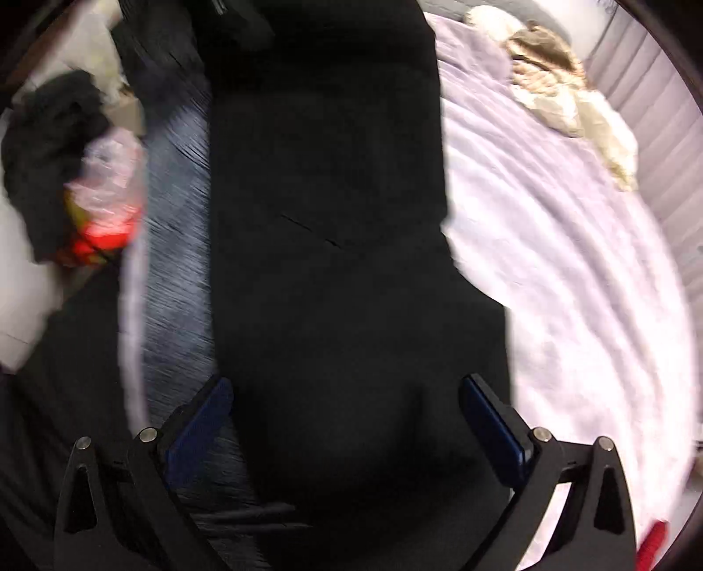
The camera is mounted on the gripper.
**Which is farther away in this picture, pixel x=399, y=360 or pixel x=531, y=199?
A) pixel x=531, y=199
B) pixel x=399, y=360**
A

**Farther one, pixel x=476, y=228 or pixel x=189, y=254?
A) pixel x=476, y=228
B) pixel x=189, y=254**
A

**What's the camera depth reading for pixel x=281, y=291?
A) 5.9 in
B) 11.9 in**
A

**How far away from the viewer does pixel x=498, y=363 sit?
A) 6.4 in
B) 4.0 in
C) 10.2 in**
A

**So how far away from us is pixel x=556, y=326 in this picture?
A) 7.8 in
B) 5.1 in
C) 18.2 in
D) 11.9 in**
A

